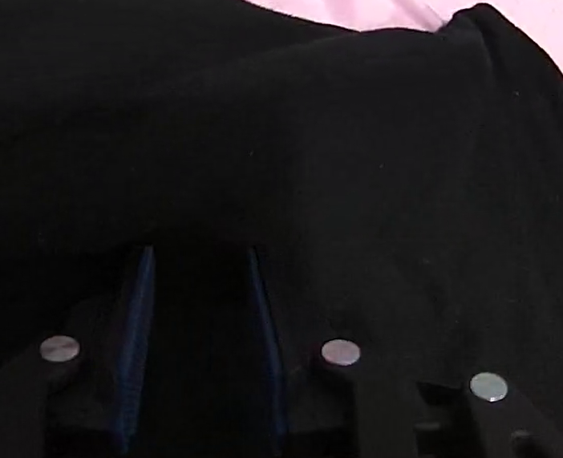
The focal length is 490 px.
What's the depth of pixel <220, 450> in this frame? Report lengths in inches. Roughly 4.4 inches from the viewpoint.
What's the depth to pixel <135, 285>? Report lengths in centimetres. Approximately 9.5 centimetres.
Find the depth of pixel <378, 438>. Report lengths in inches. The camera is 2.5 inches from pixel <378, 438>.
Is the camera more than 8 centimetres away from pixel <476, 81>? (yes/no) yes
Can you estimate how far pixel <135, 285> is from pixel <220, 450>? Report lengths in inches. About 1.9 inches, straight-line.
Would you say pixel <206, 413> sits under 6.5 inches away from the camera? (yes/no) yes
